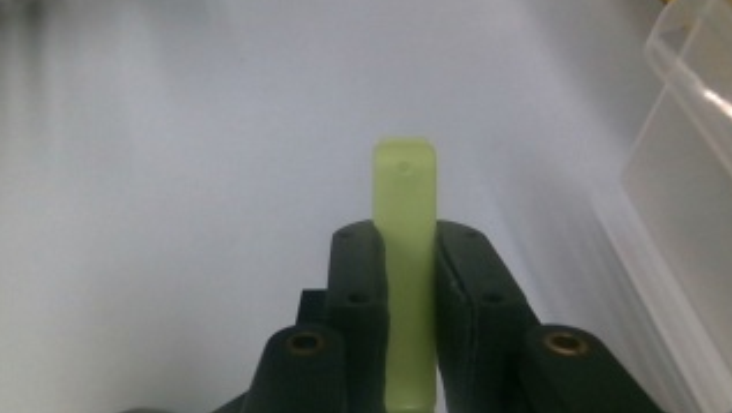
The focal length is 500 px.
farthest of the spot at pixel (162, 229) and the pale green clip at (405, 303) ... spot at pixel (162, 229)
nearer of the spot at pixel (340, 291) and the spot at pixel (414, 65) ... spot at pixel (340, 291)
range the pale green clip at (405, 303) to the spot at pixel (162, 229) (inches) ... 6.7
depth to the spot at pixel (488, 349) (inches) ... 2.8
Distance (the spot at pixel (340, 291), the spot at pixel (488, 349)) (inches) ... 0.9
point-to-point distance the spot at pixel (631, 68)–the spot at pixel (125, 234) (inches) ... 9.6
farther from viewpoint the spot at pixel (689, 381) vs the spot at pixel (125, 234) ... spot at pixel (125, 234)
